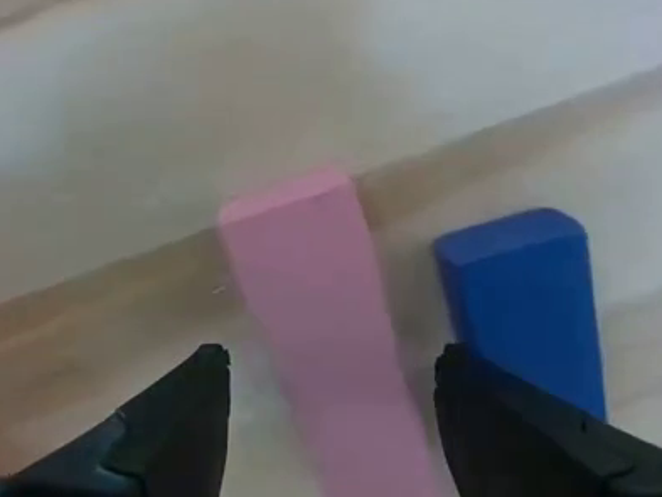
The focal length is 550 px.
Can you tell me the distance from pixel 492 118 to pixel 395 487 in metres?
0.08

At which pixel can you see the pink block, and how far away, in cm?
(320, 359), 10.8 cm

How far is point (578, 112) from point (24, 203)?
0.345ft

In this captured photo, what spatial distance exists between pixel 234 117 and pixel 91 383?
0.07 meters

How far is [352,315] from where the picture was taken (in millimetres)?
106

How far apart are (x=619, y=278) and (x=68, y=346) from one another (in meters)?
0.12

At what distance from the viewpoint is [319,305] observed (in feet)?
0.34

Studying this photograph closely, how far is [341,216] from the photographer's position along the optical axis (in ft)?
0.32

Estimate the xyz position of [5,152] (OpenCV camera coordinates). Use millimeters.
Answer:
(-60, -18, 96)

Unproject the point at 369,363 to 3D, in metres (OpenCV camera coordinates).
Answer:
(0.008, 0.023, 0.110)

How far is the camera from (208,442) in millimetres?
81

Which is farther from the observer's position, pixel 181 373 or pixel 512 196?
pixel 512 196

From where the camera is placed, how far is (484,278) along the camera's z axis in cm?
10.1

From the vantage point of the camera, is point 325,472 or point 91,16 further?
point 325,472

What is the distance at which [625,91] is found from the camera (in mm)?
105

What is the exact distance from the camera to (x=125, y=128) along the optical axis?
0.319ft

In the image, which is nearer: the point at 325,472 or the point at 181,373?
the point at 181,373

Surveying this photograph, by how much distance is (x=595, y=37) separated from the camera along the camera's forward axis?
0.10 meters
